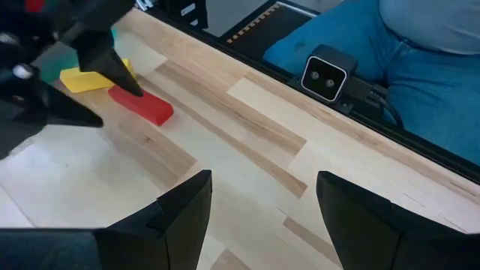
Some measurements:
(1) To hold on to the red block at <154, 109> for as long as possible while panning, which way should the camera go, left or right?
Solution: left
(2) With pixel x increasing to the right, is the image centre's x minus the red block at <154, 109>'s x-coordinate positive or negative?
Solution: positive
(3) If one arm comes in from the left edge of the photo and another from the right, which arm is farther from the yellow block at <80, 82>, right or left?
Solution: right
